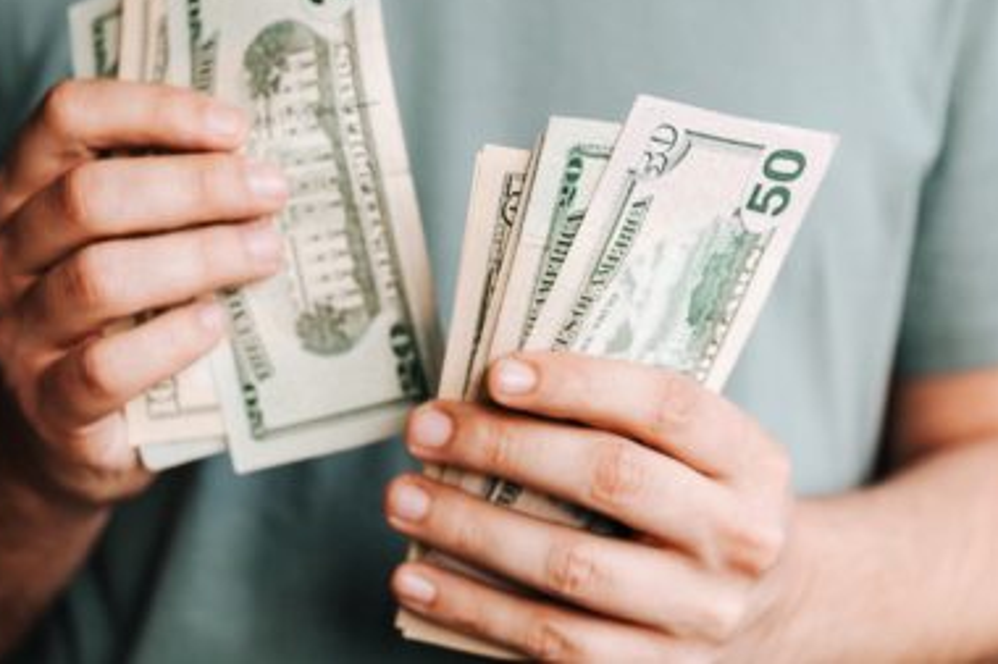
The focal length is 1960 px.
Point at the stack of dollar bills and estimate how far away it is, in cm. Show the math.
Pixel: (618, 261)
Edge pixels: (397, 623), (749, 124)
Apparent size = √((749 − 397)² + (623 − 124)²) = 611 px
Actual size ≈ 16.6 cm
Distance from the camera = focal length × actual size ÷ apparent size = 1960 × 16.6 ÷ 611 = 53.3 cm
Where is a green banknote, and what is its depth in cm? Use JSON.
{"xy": [337, 208], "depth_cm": 57.2}
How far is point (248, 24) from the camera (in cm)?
57.5
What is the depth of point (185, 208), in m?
0.53
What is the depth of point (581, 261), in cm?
53.0
